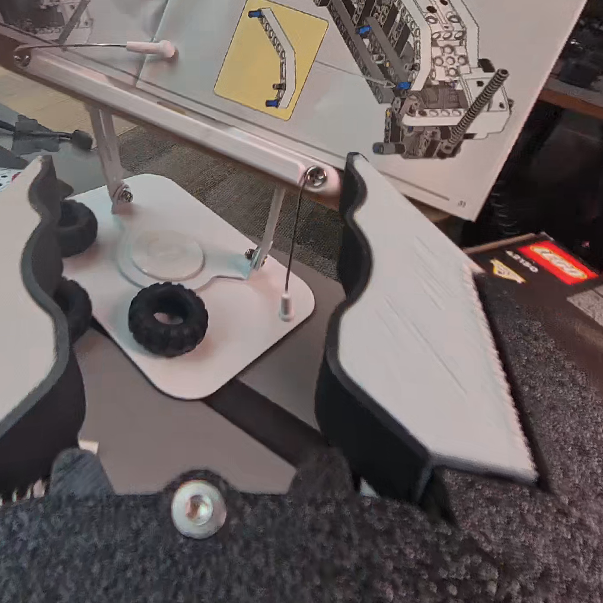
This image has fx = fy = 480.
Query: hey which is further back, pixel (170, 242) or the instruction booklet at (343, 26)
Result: Pixel (170, 242).
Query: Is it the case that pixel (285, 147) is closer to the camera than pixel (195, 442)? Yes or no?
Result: Yes.
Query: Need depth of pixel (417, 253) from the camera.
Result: 101 mm.
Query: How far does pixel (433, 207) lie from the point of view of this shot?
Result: 256 mm.
